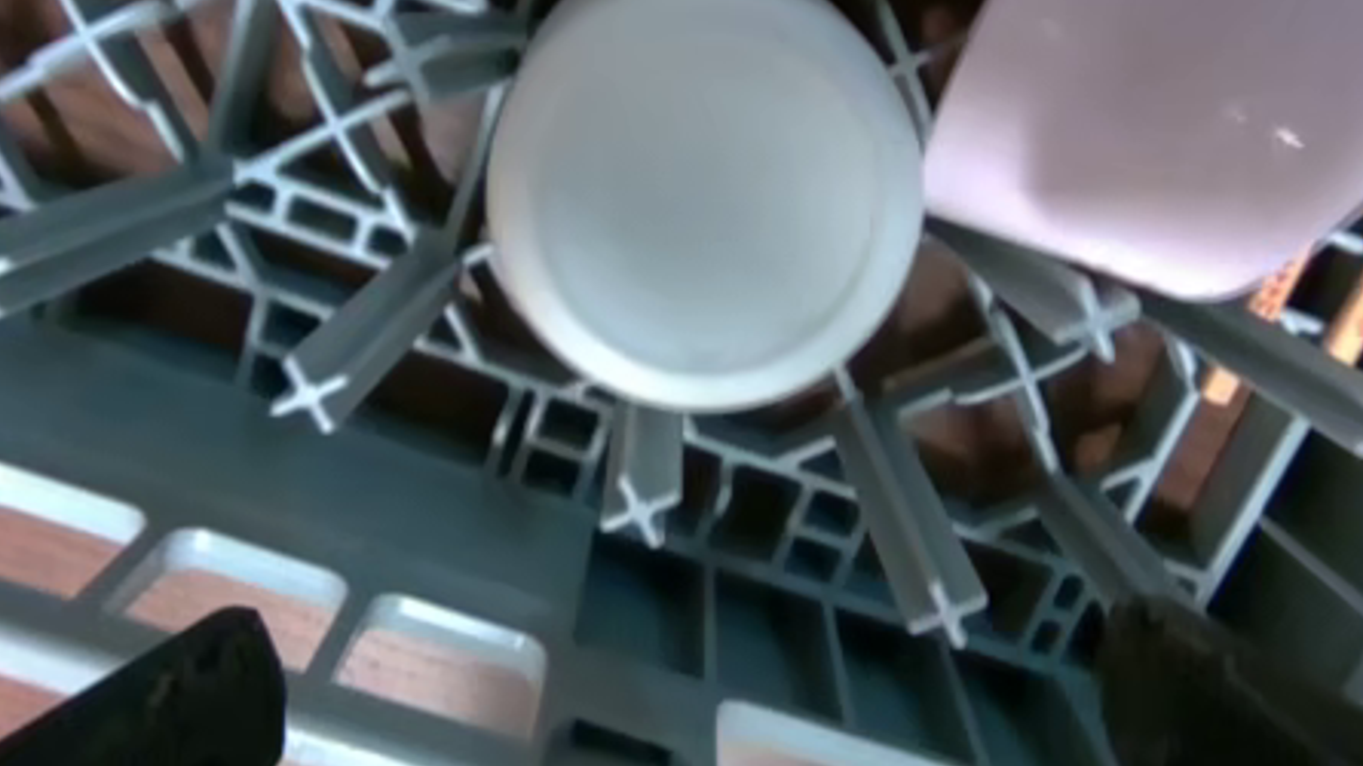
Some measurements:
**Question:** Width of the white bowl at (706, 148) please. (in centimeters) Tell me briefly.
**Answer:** It measures about 5.8 cm.

